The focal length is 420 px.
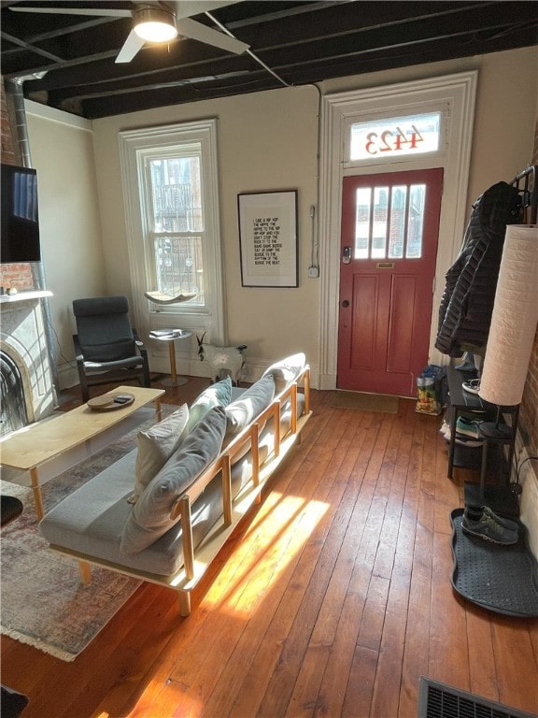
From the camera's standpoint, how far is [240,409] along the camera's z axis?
2.11 m

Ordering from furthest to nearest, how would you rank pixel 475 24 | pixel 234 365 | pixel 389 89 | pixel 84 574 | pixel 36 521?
pixel 234 365
pixel 389 89
pixel 475 24
pixel 36 521
pixel 84 574

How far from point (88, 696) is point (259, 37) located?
3.75 meters

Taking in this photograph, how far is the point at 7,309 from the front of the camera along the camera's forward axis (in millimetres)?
3480

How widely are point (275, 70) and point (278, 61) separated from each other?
286 mm

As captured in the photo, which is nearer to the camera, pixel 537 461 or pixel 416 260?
pixel 537 461

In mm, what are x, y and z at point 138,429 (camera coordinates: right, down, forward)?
(-1088, 589, 3496)

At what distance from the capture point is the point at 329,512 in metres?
2.42

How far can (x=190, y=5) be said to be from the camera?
1899mm

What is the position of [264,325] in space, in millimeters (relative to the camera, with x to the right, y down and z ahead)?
(-45, -355, 4477)

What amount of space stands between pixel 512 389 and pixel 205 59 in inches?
127

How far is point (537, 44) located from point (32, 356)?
470 cm

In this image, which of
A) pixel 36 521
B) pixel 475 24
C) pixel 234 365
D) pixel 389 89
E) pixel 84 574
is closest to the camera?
pixel 84 574

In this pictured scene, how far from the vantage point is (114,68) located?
3.46m

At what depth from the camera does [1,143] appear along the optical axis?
351 cm

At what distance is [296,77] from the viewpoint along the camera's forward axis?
3.72m

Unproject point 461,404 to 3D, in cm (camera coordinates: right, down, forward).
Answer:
(120, 28, 260)

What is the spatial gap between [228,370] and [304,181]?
6.57ft

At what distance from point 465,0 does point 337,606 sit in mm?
3422

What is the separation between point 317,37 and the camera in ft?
9.27

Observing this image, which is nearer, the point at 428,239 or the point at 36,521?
the point at 36,521

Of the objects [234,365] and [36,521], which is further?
[234,365]

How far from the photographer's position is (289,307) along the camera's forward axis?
4.33 metres
